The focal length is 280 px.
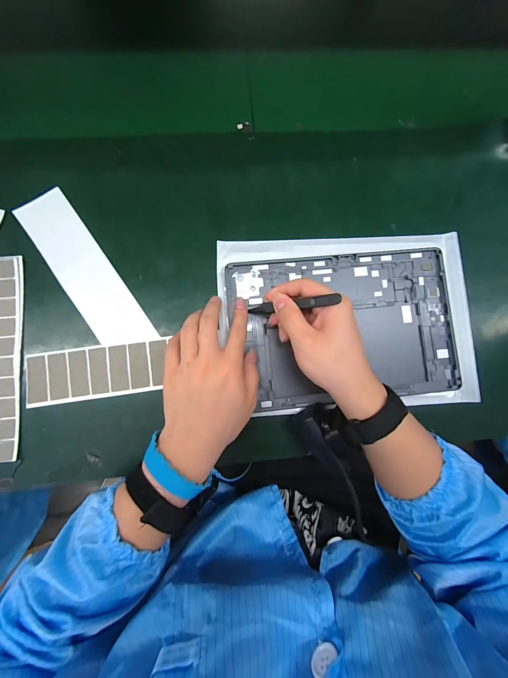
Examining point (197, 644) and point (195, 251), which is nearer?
point (197, 644)

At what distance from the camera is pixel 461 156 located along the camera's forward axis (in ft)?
1.142

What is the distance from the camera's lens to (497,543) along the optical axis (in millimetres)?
242

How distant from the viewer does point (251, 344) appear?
1.020 ft

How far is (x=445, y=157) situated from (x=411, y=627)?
0.479 meters

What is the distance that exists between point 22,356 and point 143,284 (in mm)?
150

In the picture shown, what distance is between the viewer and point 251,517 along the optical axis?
0.323 metres

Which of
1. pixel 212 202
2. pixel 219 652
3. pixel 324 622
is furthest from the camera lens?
pixel 212 202

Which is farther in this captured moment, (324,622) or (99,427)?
(99,427)

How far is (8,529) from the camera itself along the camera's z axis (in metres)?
0.563

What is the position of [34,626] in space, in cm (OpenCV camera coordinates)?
(-16.7, 21.8, 21.5)

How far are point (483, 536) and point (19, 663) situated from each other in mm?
382

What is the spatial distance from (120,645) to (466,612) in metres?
0.273

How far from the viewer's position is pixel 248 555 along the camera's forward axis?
29.3 cm

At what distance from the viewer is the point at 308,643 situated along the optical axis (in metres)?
0.200

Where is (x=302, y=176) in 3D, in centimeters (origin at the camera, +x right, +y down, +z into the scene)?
(6.0, -20.1, 33.9)

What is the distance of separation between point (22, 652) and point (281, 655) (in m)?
0.195

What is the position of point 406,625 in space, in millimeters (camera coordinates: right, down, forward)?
(111, 208, 204)

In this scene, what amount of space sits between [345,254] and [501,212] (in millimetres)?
225

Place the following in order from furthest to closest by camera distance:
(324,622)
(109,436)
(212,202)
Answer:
(212,202), (109,436), (324,622)

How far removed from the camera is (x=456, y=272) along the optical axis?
32.8 centimetres

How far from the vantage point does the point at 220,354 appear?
26.6cm

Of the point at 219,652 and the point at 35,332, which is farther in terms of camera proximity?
the point at 35,332
